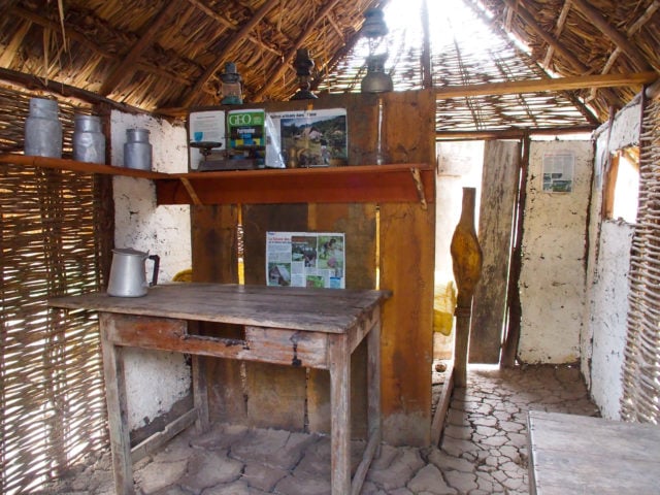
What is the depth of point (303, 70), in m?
2.898
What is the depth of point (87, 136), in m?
2.258
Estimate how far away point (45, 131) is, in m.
2.041
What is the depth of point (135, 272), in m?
2.285
